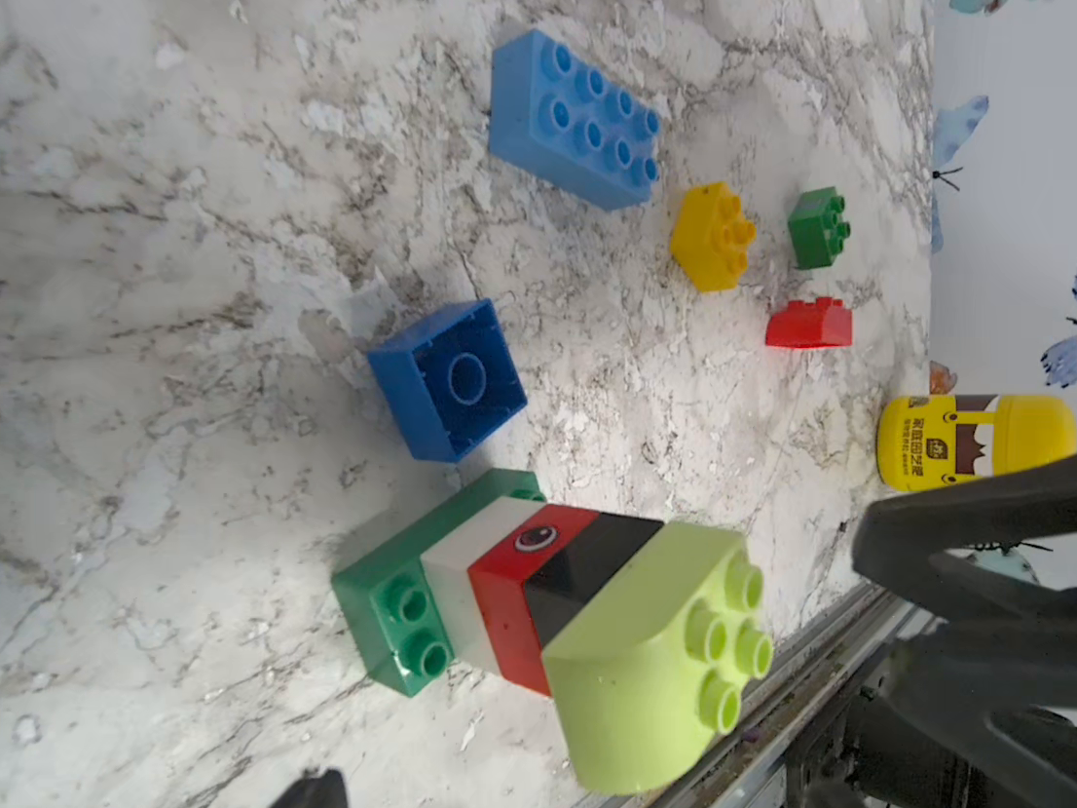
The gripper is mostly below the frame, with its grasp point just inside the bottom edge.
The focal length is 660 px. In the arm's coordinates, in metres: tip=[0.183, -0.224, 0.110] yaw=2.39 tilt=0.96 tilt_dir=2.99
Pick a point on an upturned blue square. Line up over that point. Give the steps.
Upturned blue square: at (446, 381)
Going straight down, the gripper lands at: (247, 658)
Offset right in the image ≈ 0.041 m
Offset up in the image ≈ 0.064 m
Image right, in the arm's axes = (cos(yaw), sin(yaw)) = (cos(2.39), sin(2.39)) = (-0.731, 0.683)
Image up, in the arm's axes = (-sin(yaw), cos(yaw)) = (-0.683, -0.731)
Move = offset right · image right + offset up · image up = 0.041 · (-0.731, 0.683) + 0.064 · (-0.683, -0.731) = (-0.074, -0.019) m
Goal = tip + move = (0.183, -0.224) + (-0.074, -0.019) = (0.109, -0.243) m
Length of the move = √((-0.074)² + (-0.019)²) = 0.076 m
Lined up to begin with (within 0.02 m)? 0.076 ≥ 0.02, so no
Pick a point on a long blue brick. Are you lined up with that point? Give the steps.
Long blue brick: at (574, 118)
Going straight down, the gripper lands at: (247, 658)
Offset right in the image ≈ 0.093 m
Offset up in the image ≈ 0.148 m
Image right, in the arm's axes = (cos(yaw), sin(yaw)) = (cos(2.39), sin(2.39)) = (-0.731, 0.683)
Image up, in the arm's axes = (-sin(yaw), cos(yaw)) = (-0.683, -0.731)
Move = offset right · image right + offset up · image up = 0.093 · (-0.731, 0.683) + 0.148 · (-0.683, -0.731) = (-0.169, -0.045) m
Goal = tip + move = (0.183, -0.224) + (-0.169, -0.045) = (0.014, -0.269) m
Length of the move = √((-0.169)² + (-0.045)²) = 0.175 m
Lined up (within 0.02 m)? 0.175 ≥ 0.02, so no
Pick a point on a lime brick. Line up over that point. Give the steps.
Lime brick: at (641, 659)
Going straight down, the gripper lands at: (247, 658)
Offset right in the image ≈ 0.024 m
Offset up in the image ≈ 0.014 m
Image right, in the arm's axes = (cos(yaw), sin(yaw)) = (cos(2.39), sin(2.39)) = (-0.731, 0.683)
Image up, in the arm's axes = (-sin(yaw), cos(yaw)) = (-0.683, -0.731)
Move = offset right · image right + offset up · image up = 0.024 · (-0.731, 0.683) + 0.014 · (-0.683, -0.731) = (-0.027, 0.006) m
Goal = tip + move = (0.183, -0.224) + (-0.027, 0.006) = (0.156, -0.218) m
Length of the move = √((-0.027)² + 0.006²) = 0.028 m
Lined up to begin with (within 0.02 m)? 0.028 ≥ 0.02, so no
